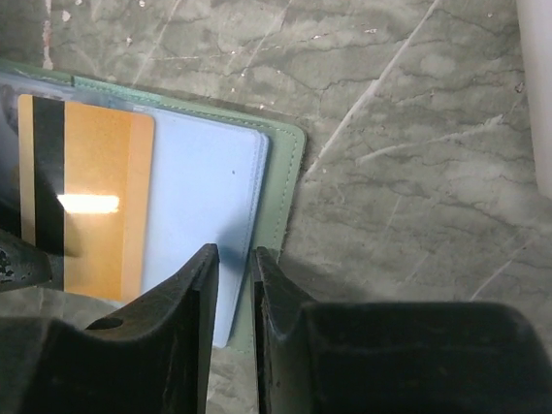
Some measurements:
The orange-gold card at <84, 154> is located 7.4 cm from the end effector's fingertips.
